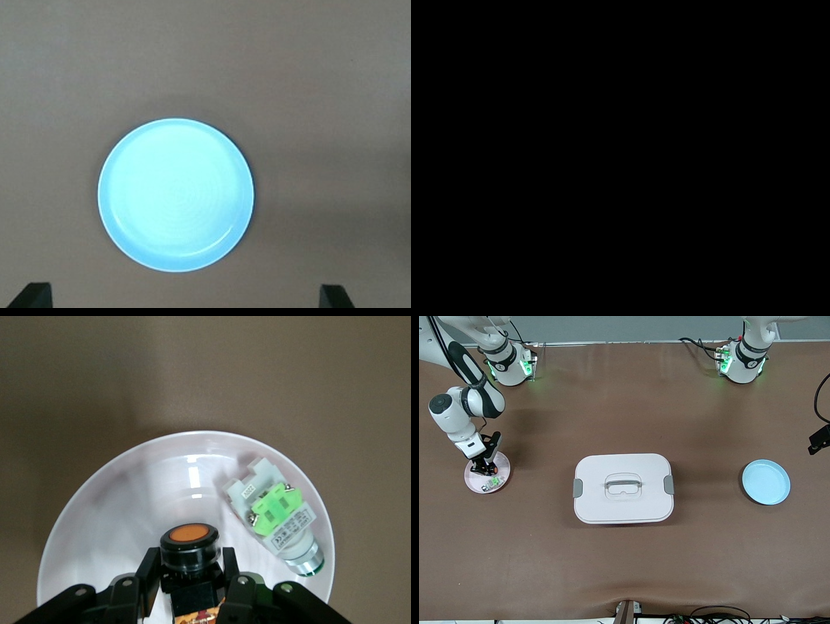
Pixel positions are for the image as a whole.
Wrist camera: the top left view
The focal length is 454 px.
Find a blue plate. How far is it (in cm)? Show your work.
Location: (175, 193)
Edges: (121, 250), (231, 140)
Span in pixels = √((231 - 121)² + (250 - 140)²) = 156 px
Actual span ≈ 18.7 cm
Distance from the camera = focal length × actual span / span in pixels = 454 × 18.7 / 156 = 54.4 cm
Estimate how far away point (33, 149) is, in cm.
54.9
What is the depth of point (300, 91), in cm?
54.8
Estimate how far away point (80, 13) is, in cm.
53.8
